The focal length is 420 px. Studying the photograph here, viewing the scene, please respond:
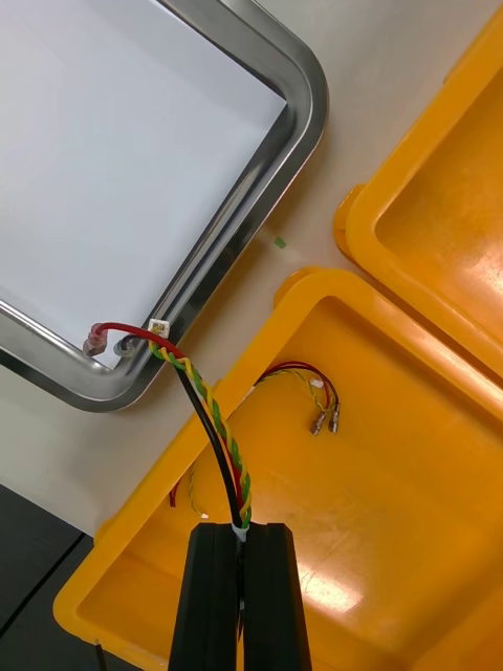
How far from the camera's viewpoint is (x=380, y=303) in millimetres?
219

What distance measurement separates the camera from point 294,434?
31.2 cm

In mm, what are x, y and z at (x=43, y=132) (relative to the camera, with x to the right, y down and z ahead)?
(-123, -125, 253)

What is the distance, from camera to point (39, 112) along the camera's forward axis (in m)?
0.250

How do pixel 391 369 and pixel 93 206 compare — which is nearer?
pixel 93 206

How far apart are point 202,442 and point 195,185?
0.523 feet

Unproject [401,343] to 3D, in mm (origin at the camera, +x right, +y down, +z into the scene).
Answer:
(87, 4, 227)

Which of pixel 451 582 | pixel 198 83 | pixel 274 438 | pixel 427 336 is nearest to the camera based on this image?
pixel 427 336

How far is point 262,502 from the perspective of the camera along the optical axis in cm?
32.9

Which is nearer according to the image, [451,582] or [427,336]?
[427,336]

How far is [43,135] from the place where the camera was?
0.253m

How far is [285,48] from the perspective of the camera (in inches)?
8.50

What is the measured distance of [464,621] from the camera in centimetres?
36.5

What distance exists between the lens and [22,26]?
0.237 meters

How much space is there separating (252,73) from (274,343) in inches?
6.33

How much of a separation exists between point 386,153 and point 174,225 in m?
0.143

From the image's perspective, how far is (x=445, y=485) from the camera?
326 mm

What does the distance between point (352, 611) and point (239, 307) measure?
291 millimetres

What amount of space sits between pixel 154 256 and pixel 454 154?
0.203m

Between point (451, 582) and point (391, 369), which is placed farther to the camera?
point (451, 582)

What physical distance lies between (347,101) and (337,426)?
0.720ft

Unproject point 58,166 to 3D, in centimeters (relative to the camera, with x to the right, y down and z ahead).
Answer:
(-11.6, -10.6, 25.8)

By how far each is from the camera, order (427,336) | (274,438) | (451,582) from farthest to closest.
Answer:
(451,582), (274,438), (427,336)
